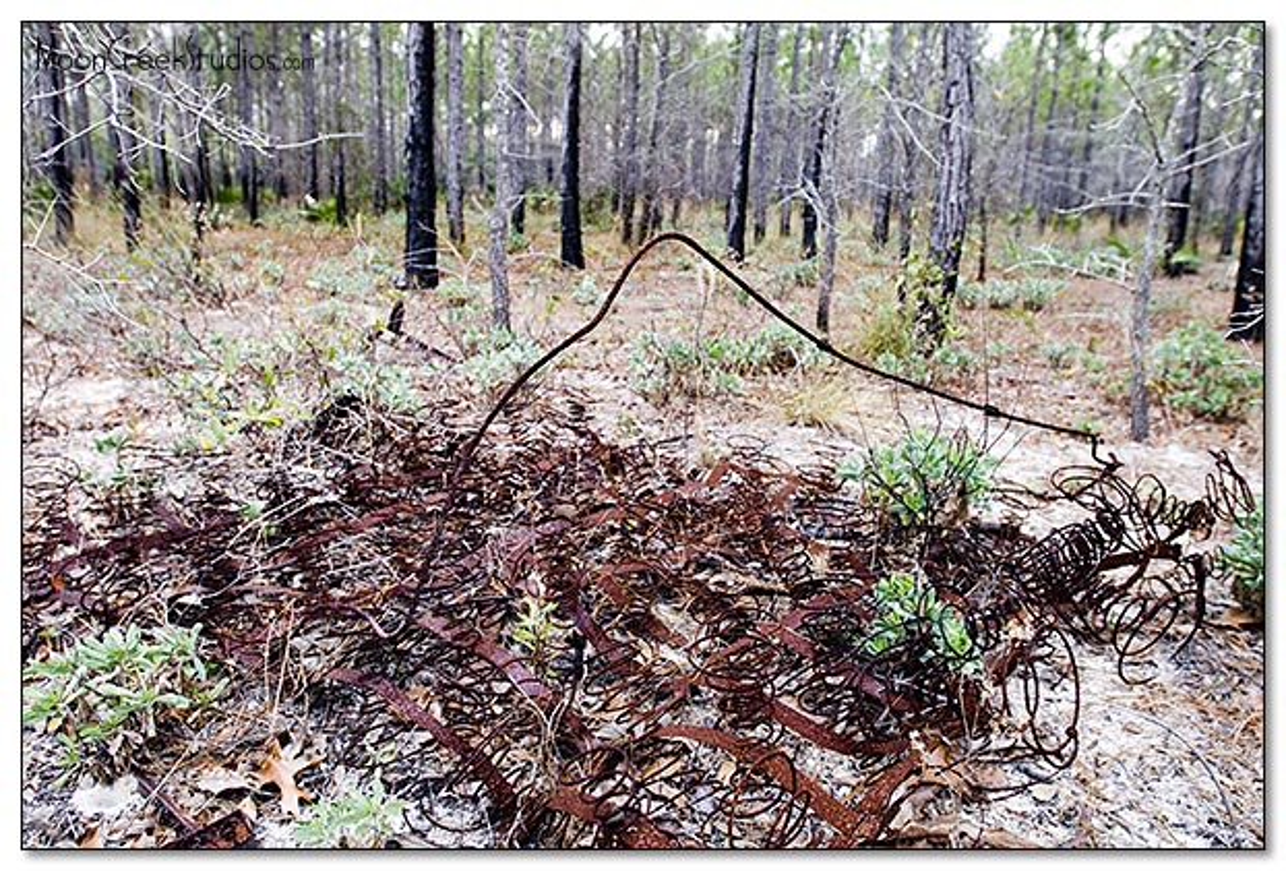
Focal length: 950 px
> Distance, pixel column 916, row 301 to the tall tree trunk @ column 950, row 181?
Approximately 0.74 metres.
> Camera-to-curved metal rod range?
Approximately 1.37 metres.
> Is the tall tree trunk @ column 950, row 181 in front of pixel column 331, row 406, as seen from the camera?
No.
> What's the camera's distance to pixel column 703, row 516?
Approximately 1.97 metres.
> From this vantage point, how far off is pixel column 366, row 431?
Approximately 2.28 metres.
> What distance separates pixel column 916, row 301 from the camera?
Approximately 3.59 metres.
